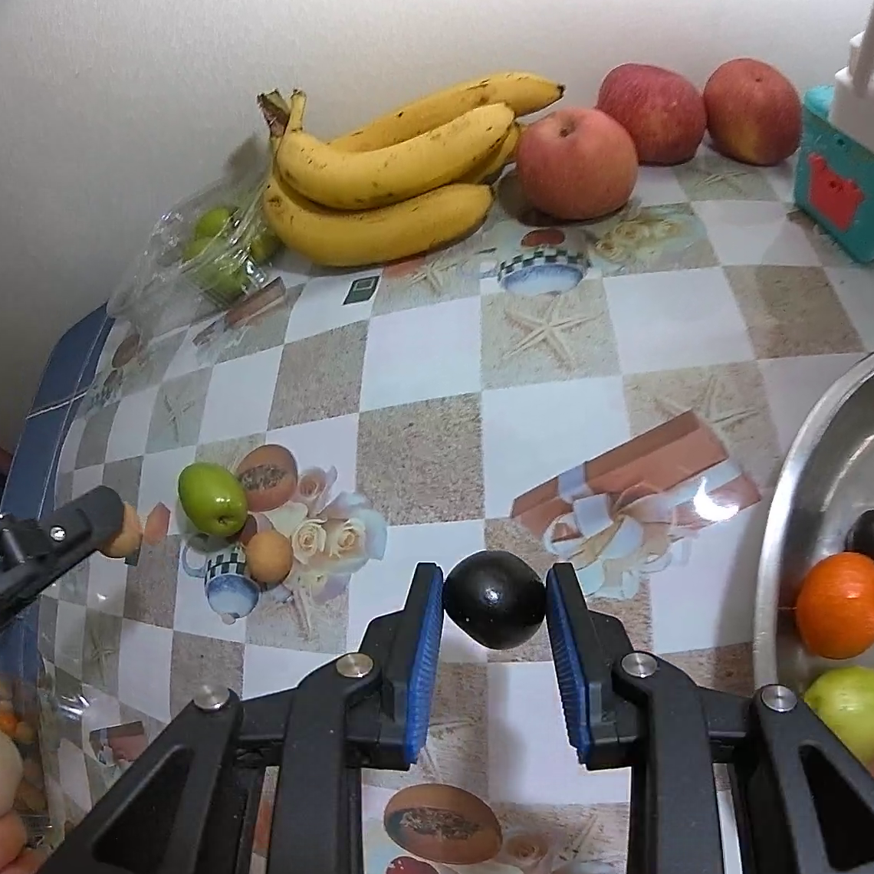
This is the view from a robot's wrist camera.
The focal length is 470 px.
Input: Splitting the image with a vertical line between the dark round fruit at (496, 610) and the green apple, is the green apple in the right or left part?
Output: right
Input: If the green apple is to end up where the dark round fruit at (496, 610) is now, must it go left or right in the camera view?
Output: left
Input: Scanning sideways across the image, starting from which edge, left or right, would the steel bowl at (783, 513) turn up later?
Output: left
